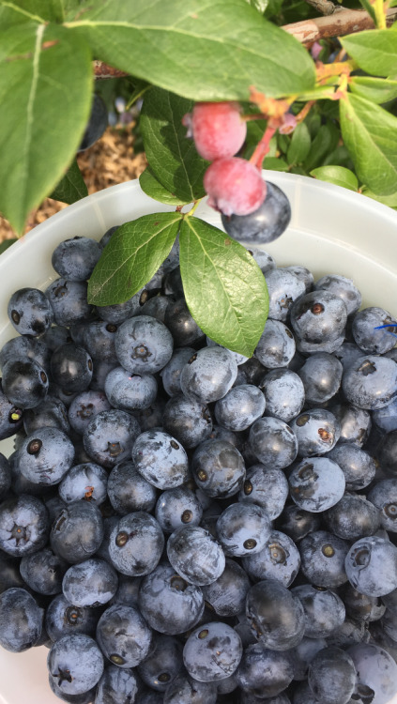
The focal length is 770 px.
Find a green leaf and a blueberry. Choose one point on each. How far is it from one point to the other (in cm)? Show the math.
Green leaf: at (222, 285), depth ~ 19.7 cm
Blueberry: at (170, 601), depth ~ 20.7 cm
Difference in the image plane ~ 8.5 cm
Depth difference = 20.7 - 19.7 = 1.0 cm
Total distance = sqrt(difference in the image plane**2 + depth difference**2) = sqrt(8.5**2 + 1.0**2) = 8.6 cm
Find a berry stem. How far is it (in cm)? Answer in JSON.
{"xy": [262, 147], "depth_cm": 14.6}
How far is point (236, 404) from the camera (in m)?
0.22
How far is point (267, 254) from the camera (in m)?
0.25
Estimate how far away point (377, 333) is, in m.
0.24
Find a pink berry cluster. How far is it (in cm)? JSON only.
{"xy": [221, 150], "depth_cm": 14.7}
